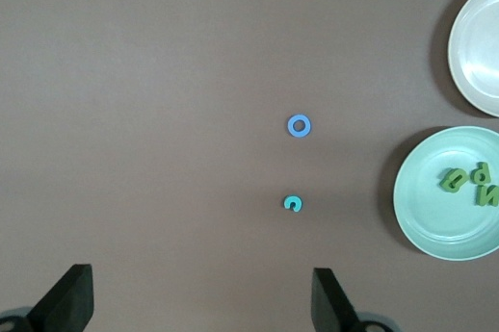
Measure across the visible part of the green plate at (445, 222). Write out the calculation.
Physical span: about 19.7 cm
Edge pixels: (462, 127), (462, 260)
Apparent span = 260 - 127 = 133 px
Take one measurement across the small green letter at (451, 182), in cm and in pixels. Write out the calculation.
Physical span: about 3.6 cm
Edge pixels: (445, 189), (463, 170)
Apparent span = sqrt((463 - 445)^2 + (189 - 170)^2) = 26 px
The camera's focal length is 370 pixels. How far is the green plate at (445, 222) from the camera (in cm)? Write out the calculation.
Depth = focal length * physical span / apparent span = 370 * 19.7 / 133 = 54.8 cm
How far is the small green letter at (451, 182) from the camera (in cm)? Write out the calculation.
Depth = focal length * physical span / apparent span = 370 * 3.6 / 26 = 51.2 cm
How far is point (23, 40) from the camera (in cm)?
53.6
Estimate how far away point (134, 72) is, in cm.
54.0
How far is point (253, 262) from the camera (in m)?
0.571
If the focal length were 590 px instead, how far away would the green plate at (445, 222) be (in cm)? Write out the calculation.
Depth = focal length * physical span / apparent span = 590 * 19.7 / 133 = 87.4 cm
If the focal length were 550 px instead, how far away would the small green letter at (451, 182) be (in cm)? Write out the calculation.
Depth = focal length * physical span / apparent span = 550 * 3.6 / 26 = 76.2 cm
